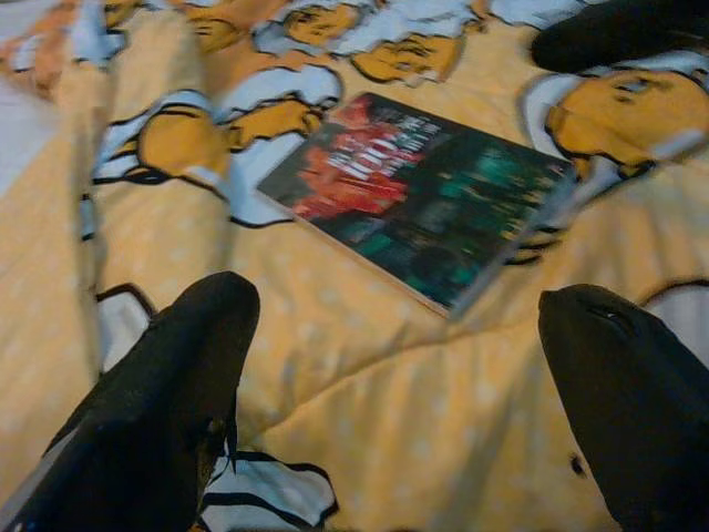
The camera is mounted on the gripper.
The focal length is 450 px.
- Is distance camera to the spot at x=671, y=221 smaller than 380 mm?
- Yep
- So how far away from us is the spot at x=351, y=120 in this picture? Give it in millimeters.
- 388 mm
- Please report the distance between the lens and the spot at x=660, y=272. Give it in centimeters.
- 26.6 cm
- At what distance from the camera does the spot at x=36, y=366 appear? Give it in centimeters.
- 27.0 cm
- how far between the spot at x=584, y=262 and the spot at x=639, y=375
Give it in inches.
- 8.9 in
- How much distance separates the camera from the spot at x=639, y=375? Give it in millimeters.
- 69 mm
